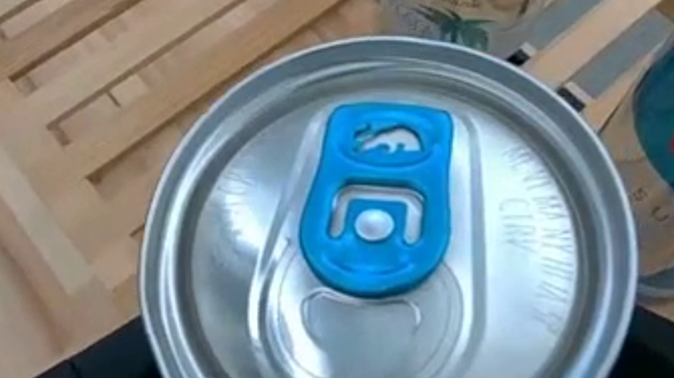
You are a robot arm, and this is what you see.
### Between the surface at x=355, y=127 and the surface at x=200, y=320, how far is it (mm)? Roughly is fine. Write numbers in words.
Thirty millimetres.

### What's the distance to the surface at x=483, y=214 from the camera position (mm)? Roughly is fine. Write numbers in words.
Seventy-nine millimetres.

### How far apart, point to point, are the surface at x=483, y=214 and the surface at x=654, y=113 (mm)? Roughly is fine. Write numbers in words.
Eighty-seven millimetres.

### The surface at x=654, y=113 is how far from the camera (mm)? Roughly is fine. Write numbers in words.
One hundred forty-five millimetres.

### I want to know how far the surface at x=640, y=362 is from the camera. Measure in mm. Roughly is fine. Write numbers in words.
Eighty millimetres.

### Tell me how far into the scene the surface at x=596, y=79 sits, measured from the camera. Measure in mm. Roughly is fine. Write numbers in words.
Two hundred forty-five millimetres.

### How far is the surface at x=200, y=320 from me, looking through this camera (mm)? Roughly is fine. Write numbers in words.
Seventy-five millimetres.

### what is distance of the surface at x=355, y=127 to the camera
Measure in mm. Roughly is fine. Write numbers in words.
Eighty-two millimetres.

